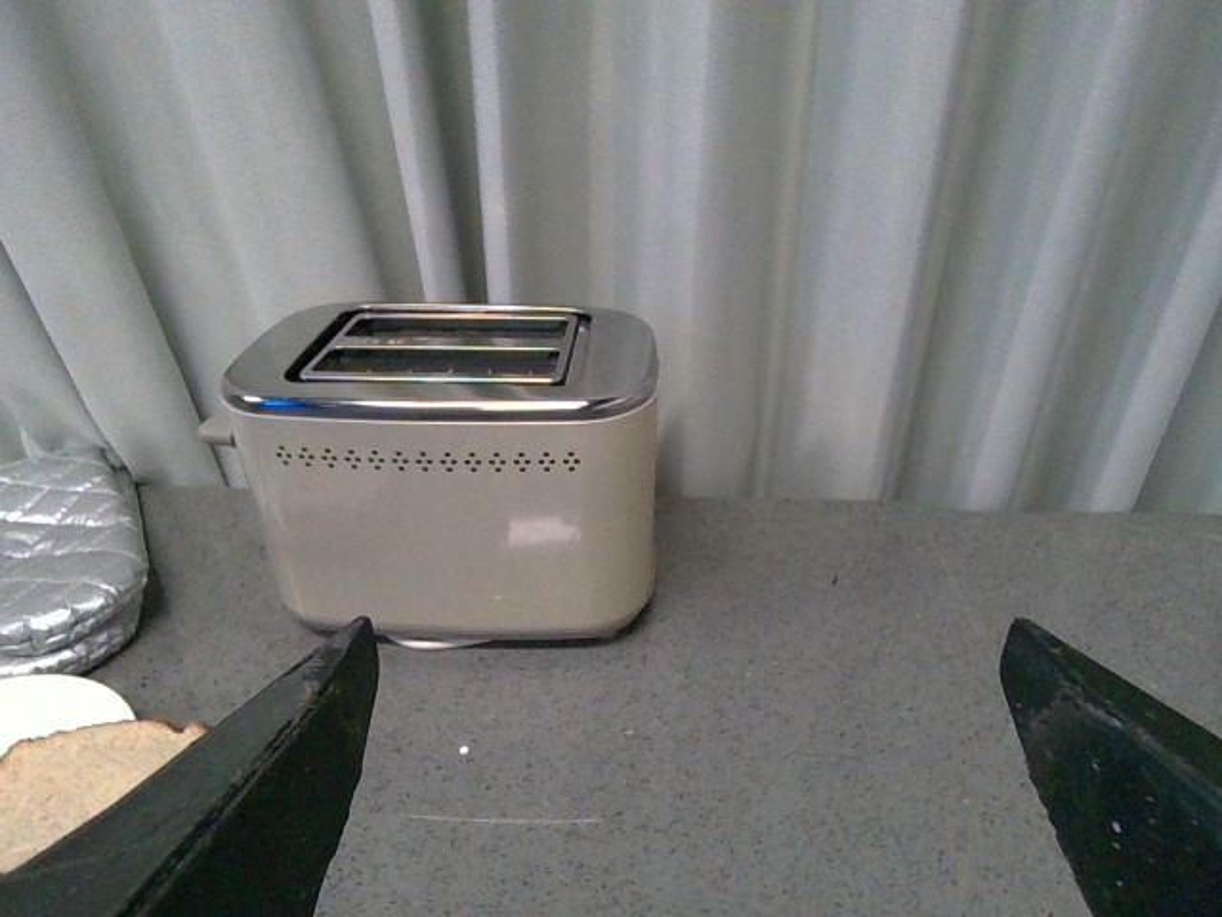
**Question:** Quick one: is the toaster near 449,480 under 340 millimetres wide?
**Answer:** Yes

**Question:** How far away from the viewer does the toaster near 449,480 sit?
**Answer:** 422 millimetres

